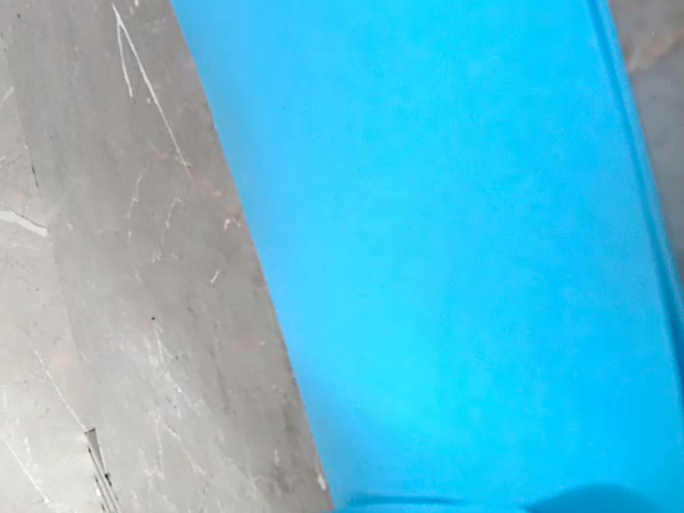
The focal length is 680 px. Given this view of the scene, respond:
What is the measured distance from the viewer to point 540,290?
0.075m

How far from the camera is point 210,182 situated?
7.13 inches

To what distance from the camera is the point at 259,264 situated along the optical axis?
161mm

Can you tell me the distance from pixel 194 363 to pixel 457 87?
17.6cm

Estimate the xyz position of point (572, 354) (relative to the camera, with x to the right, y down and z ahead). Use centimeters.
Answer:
(2.6, 1.0, 7.2)

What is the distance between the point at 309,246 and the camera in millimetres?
133

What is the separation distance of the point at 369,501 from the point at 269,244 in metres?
0.054

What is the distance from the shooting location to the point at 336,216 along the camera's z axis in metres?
0.119

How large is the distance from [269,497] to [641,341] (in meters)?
0.152

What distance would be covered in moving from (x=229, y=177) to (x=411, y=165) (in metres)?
0.079

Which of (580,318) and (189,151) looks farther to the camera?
(189,151)

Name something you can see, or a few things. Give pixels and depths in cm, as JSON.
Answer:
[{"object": "sheet", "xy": [436, 201], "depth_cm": 9.1}]

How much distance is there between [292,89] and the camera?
0.124 metres

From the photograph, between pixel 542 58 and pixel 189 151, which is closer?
pixel 542 58

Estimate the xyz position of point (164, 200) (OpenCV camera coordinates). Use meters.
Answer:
(-0.049, -0.015, 0.225)

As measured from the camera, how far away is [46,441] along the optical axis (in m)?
0.692

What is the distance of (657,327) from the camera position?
60 millimetres
